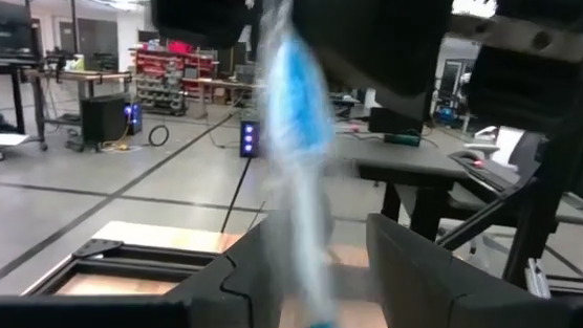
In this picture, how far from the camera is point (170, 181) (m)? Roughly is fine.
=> Approx. 3.3 meters
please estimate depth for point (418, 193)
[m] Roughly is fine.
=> Approx. 0.9 meters
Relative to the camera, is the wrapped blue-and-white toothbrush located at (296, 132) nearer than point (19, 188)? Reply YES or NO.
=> YES
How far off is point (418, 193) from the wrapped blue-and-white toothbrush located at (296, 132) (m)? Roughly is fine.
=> Approx. 0.9 meters
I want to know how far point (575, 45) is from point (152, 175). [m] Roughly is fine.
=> Approx. 3.6 meters
